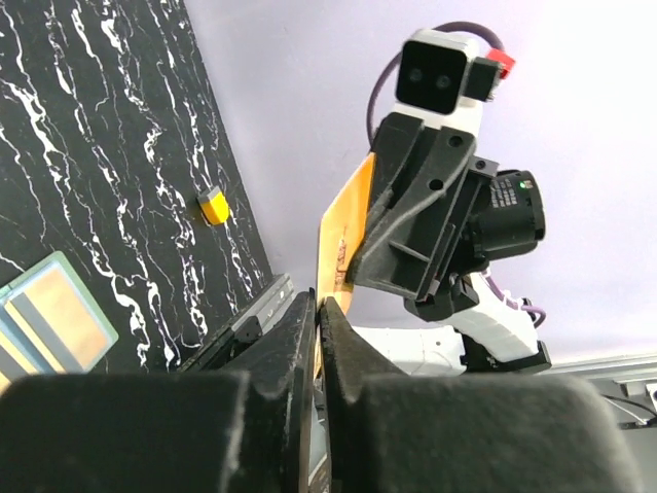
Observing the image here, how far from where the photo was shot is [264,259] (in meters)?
0.781

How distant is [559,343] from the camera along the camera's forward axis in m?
0.788

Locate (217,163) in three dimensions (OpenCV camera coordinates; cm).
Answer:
(-19.0, -14.3, 68.8)

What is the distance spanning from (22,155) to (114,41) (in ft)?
0.770

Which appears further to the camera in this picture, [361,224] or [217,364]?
[217,364]

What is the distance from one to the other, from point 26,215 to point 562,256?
79.3 cm

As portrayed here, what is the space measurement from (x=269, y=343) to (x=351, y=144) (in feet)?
2.282

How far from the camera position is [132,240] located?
0.453 meters

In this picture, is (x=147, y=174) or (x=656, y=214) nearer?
(x=147, y=174)

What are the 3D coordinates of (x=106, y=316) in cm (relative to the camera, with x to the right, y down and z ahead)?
(-22.1, 7.0, 39.4)

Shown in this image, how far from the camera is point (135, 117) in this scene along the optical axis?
1.658 ft

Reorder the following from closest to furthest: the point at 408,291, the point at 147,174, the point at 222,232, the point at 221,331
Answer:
the point at 408,291 → the point at 147,174 → the point at 221,331 → the point at 222,232

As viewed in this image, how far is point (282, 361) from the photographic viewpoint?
8.3 cm

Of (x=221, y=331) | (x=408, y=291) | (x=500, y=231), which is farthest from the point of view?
(x=221, y=331)

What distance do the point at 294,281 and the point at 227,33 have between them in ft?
1.628

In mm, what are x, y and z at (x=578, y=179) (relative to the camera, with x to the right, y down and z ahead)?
(426, -114, 688)

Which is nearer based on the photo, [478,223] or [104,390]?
[104,390]

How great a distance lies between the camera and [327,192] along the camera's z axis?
0.789 m

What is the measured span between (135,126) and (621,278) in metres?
0.829

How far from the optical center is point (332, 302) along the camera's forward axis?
0.133 metres

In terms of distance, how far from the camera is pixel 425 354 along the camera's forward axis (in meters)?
0.548

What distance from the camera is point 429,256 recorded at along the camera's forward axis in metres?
0.230

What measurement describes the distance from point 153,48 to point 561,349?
89.1cm
